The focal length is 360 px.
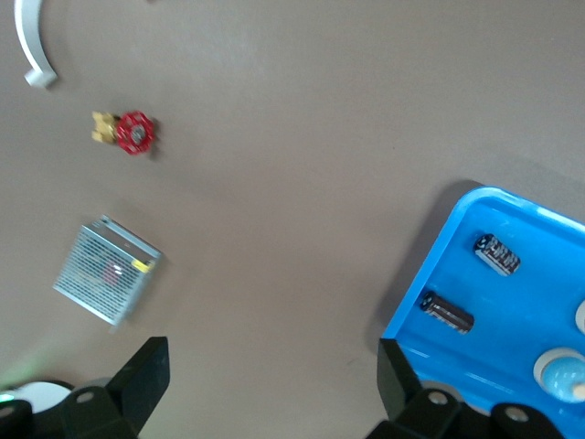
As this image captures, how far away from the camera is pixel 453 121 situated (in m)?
0.408

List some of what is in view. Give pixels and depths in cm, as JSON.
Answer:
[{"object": "blue tray", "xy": [475, 210], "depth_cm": 42.7}]

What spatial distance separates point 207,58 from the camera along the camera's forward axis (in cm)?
42.0

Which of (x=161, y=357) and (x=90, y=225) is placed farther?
(x=90, y=225)

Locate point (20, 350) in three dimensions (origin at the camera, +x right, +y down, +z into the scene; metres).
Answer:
(-0.440, 0.204, 0.562)

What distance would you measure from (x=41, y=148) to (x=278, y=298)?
37.9cm

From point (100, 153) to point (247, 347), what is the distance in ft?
1.102

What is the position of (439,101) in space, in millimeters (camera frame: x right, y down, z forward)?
(165, -140, 404)

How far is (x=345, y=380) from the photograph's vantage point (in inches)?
20.12

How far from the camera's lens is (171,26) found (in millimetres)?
415

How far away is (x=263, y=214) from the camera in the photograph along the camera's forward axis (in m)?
0.461

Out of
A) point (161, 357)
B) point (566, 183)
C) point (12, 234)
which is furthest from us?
point (12, 234)

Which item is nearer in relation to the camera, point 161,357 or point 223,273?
point 161,357

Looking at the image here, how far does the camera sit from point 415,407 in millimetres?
101

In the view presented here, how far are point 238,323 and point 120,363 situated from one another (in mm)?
209

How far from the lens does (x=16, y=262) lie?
0.522 m

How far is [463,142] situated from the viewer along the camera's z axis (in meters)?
0.413

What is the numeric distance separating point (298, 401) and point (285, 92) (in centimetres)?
43.7
